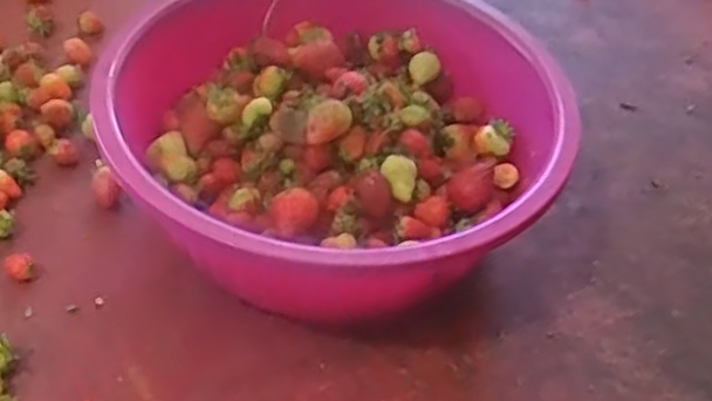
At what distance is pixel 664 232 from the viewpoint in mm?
654

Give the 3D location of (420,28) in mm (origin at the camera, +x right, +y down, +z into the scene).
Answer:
(54, -145, 672)

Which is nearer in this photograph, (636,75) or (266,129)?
(266,129)

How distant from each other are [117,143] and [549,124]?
1.006ft

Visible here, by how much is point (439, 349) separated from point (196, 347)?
6.73 inches

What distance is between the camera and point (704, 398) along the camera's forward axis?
557mm

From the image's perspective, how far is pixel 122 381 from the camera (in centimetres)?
50.8

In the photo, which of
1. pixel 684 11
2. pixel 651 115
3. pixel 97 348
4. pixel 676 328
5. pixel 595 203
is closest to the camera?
pixel 97 348

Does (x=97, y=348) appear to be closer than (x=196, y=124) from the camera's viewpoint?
Yes

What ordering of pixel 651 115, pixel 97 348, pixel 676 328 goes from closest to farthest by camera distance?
pixel 97 348 → pixel 676 328 → pixel 651 115

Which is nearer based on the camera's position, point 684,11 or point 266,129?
point 266,129

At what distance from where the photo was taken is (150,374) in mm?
515

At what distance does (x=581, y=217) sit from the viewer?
65.5 cm

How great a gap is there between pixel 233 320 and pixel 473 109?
25.9 centimetres

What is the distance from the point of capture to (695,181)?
69.7cm

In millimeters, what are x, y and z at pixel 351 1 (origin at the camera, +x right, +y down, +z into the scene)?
(-4, -172, 686)

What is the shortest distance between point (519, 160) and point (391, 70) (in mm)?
139

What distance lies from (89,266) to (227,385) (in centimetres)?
14.8

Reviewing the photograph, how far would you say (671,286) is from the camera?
0.609 metres

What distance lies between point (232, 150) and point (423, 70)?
0.572ft

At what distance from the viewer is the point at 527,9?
2.828 ft

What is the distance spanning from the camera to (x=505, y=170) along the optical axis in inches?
23.65

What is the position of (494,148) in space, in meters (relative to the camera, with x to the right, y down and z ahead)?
(0.106, -0.040, 0.616)
